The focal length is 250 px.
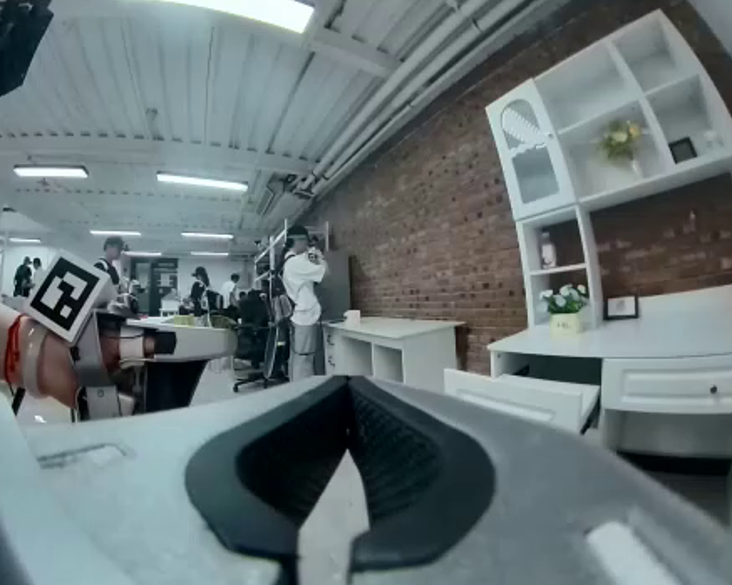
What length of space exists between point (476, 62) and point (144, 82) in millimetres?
2852

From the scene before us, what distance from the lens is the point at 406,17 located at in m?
1.184

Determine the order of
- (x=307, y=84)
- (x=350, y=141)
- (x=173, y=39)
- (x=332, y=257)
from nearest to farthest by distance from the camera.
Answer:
(x=173, y=39) < (x=307, y=84) < (x=350, y=141) < (x=332, y=257)

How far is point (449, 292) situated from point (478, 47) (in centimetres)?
175.0

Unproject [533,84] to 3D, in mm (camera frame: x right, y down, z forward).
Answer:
(826, -940, 829)

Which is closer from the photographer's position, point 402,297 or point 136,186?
point 402,297

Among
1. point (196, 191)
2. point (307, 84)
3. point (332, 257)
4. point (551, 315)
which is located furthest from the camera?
point (196, 191)

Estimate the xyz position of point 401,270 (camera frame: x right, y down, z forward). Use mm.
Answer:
(318, -191, 2258)

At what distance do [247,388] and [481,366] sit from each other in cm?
222.1

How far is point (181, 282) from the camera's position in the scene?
365.2cm

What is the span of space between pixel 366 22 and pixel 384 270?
7.047 ft

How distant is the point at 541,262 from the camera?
3.673ft

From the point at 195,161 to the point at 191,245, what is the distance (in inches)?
72.28

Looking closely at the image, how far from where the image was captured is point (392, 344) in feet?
4.845

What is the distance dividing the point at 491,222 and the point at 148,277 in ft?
15.986

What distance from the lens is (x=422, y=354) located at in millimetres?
1494

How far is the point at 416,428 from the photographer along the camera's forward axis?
0.077 m

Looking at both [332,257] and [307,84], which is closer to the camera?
[307,84]

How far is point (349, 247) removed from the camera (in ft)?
9.839

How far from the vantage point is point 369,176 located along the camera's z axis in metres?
2.573

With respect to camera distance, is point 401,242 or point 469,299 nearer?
point 469,299

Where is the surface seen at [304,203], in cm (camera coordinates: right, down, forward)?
(-103.7, -146.9, 393.7)

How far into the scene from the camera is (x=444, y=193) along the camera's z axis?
1.776 meters
